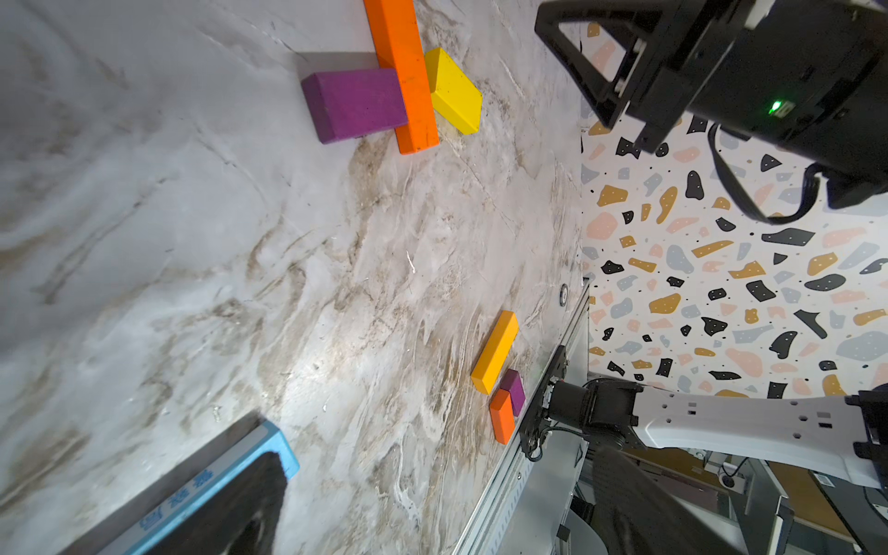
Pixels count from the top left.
**distance left right from fingers to the short purple block at x=356, y=101 (metres)? Round it.**
left by 0.04

**how far away is the short purple block at x=356, y=101 from the camera in this shot
I need it in metres. Round it. Leave out the unit.**
0.17

**Camera view: the long orange block at x=501, y=405 left or right of the gripper?**
right

**Compute the depth of the long orange block at x=501, y=405 in camera coordinates. I need it in metres. Round it. Leave out the unit.**
0.37

